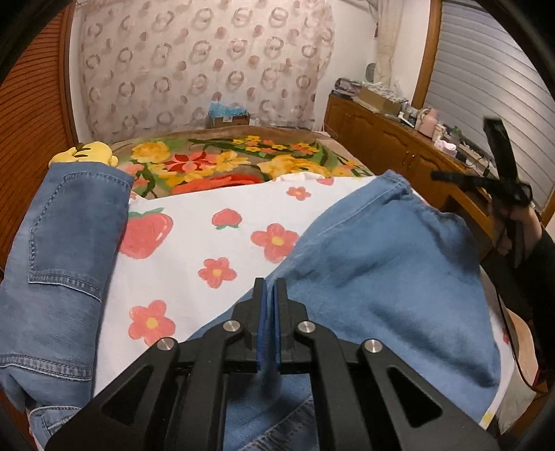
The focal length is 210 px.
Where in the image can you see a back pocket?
[62, 243]

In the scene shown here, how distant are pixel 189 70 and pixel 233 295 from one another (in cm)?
190.6

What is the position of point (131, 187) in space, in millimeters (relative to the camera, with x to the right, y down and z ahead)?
(-187, -59, 237)

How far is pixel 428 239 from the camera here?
0.239 metres

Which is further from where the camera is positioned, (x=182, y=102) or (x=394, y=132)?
(x=182, y=102)

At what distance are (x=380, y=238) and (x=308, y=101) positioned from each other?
2017 millimetres

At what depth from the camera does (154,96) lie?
4.416 feet

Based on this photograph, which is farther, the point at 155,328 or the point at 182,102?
the point at 182,102

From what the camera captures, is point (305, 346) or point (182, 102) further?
point (182, 102)

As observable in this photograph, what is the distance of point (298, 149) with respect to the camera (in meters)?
1.152

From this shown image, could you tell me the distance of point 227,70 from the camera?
143.0cm

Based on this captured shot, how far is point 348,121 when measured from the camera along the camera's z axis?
169.8 cm

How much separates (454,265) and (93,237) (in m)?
0.418

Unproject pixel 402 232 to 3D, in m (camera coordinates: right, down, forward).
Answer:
(0.165, 0.001, 0.240)

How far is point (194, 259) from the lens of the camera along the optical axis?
20.5 centimetres

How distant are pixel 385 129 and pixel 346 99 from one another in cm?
55.5

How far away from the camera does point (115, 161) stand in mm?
775

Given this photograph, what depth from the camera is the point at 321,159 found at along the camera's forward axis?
3.659 ft

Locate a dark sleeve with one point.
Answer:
(540, 272)
